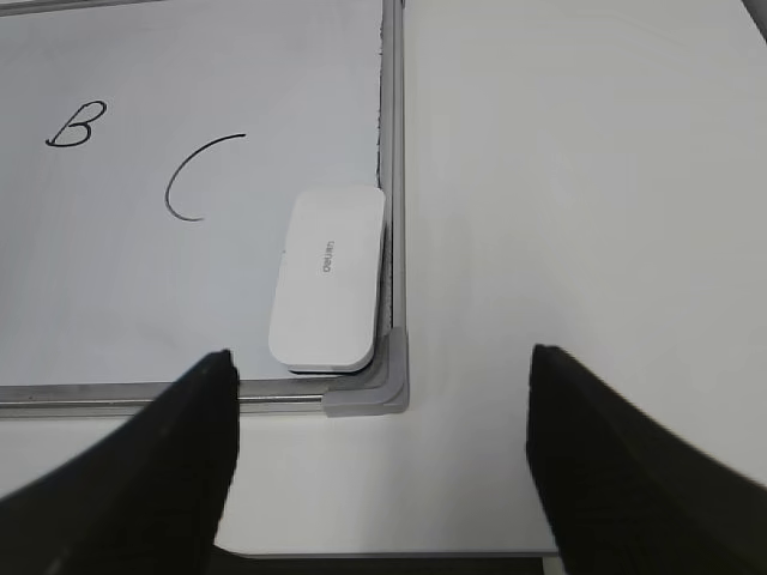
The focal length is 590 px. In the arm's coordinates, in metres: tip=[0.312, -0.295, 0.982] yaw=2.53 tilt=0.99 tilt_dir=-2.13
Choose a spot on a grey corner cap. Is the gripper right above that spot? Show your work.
Grey corner cap: pixel (379, 381)
Where the gripper would land: (407, 538)
Offset right in the image ~ -0.012 m
Offset up in the image ~ 0.080 m
Image right, in the arm's axes = (cos(yaw), sin(yaw)) = (cos(2.53), sin(2.53)) = (-0.819, 0.574)
Image up, in the arm's axes = (-sin(yaw), cos(yaw)) = (-0.574, -0.819)
Move = offset right * image right + offset up * image up = -0.012 * (-0.819, 0.574) + 0.080 * (-0.574, -0.819) = (-0.036, -0.072) m
Goal = tip + move = (0.312, -0.295) + (-0.036, -0.072) = (0.276, -0.367) m
Length of the move = sqrt((-0.036)**2 + (-0.072)**2) = 0.080 m
Lined up (within 0.02 m)? 0.080 >= 0.02, so no
